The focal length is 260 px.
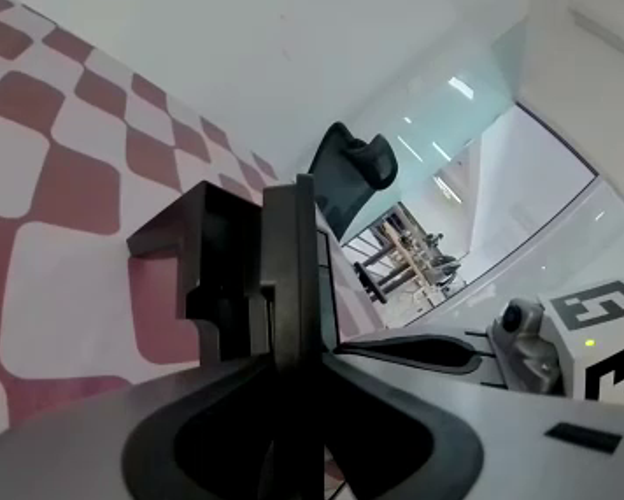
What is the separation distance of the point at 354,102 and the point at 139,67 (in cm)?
98.7

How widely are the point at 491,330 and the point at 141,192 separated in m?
0.302

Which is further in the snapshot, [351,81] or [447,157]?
[447,157]

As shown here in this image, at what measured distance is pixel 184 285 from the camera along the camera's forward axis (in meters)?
0.107

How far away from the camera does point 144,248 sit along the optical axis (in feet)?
0.486

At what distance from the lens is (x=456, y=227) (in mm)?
3356

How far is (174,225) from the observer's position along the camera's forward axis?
0.125 meters

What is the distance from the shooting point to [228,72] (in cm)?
83.8

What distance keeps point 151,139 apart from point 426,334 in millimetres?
336

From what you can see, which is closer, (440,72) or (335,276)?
(335,276)

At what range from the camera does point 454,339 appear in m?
0.164

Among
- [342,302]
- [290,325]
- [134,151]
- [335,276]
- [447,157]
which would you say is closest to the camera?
[290,325]

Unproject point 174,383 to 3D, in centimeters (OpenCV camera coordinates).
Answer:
(-4.4, 4.5, 7.7)

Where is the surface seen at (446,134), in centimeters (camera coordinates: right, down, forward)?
(100.0, -83.3, 173.2)

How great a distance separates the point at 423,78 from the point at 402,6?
45.9cm

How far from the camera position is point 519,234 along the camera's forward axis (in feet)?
8.185

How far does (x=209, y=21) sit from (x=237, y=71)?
0.706 feet

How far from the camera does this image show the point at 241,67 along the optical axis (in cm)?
84.1

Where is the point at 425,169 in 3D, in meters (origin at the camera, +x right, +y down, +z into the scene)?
(0.921, -0.639, 1.996)

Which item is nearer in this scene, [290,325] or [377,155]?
[290,325]

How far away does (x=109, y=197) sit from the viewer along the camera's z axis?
172 mm

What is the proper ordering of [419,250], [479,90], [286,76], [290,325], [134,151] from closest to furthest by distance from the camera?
[290,325] → [134,151] → [286,76] → [479,90] → [419,250]

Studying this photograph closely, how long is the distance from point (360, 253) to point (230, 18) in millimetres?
3042
